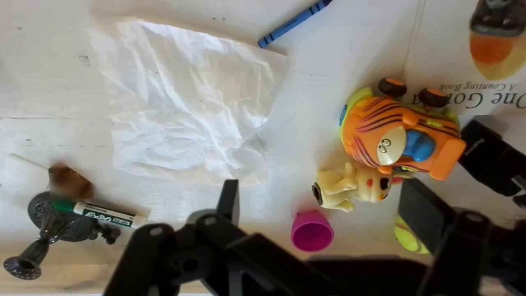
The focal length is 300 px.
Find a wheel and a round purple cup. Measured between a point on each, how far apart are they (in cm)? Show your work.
Wheel: pixel (391, 86), depth ≈ 31.0 cm
Round purple cup: pixel (313, 232), depth ≈ 42.9 cm
Gap in the image plane ≈ 19.3 cm
Depth gap = 42.9 − 31.0 = 11.9 cm
Total distance = √(gap in the image plane² + depth gap²) = √(19.3² + 11.9²) = 22.7 cm
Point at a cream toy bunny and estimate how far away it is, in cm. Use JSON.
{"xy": [362, 183], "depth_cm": 35.8}
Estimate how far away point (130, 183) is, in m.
0.406
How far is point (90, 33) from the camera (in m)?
0.299
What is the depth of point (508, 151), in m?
0.332
